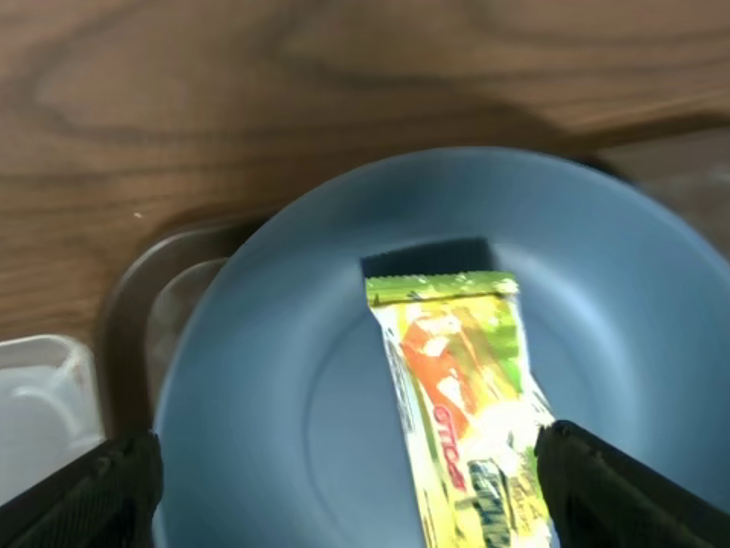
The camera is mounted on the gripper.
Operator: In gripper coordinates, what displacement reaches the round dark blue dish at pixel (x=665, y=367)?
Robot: Right 11.8 cm / down 3.7 cm / forward 7.5 cm.
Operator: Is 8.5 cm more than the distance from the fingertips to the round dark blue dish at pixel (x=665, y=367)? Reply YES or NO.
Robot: NO.
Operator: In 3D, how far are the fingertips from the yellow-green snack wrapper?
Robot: 9.5 cm.
